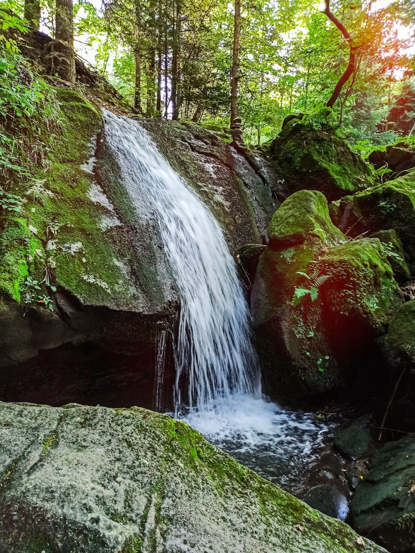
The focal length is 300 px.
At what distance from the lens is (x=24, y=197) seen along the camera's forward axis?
3705 mm

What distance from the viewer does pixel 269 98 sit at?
472 inches

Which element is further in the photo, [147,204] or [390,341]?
[147,204]

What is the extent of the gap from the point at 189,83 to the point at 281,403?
420 inches

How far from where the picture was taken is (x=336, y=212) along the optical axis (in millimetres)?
7875

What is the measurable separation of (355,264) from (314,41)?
969cm

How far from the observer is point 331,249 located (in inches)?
197

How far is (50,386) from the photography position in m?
3.78

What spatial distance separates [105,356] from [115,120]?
208 inches

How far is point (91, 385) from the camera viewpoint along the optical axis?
162 inches

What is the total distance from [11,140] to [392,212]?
757cm

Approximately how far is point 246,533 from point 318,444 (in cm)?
286

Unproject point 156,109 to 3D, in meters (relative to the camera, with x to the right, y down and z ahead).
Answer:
(-2.03, -6.63, 11.86)

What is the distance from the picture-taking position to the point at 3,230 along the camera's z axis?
10.8ft

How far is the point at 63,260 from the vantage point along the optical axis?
11.6ft

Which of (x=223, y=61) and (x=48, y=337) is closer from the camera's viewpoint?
(x=48, y=337)

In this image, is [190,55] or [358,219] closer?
[358,219]

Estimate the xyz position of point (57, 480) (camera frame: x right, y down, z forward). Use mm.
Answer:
(-688, 939, 1370)

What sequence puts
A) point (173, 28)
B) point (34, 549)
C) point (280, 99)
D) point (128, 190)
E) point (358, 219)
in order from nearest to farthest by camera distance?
1. point (34, 549)
2. point (128, 190)
3. point (358, 219)
4. point (173, 28)
5. point (280, 99)

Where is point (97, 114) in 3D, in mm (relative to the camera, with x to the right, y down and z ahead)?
(-2109, -3096, 5699)

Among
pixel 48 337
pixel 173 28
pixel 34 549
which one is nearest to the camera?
pixel 34 549

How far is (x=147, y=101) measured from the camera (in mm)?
12641

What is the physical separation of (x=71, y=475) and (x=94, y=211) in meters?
3.59
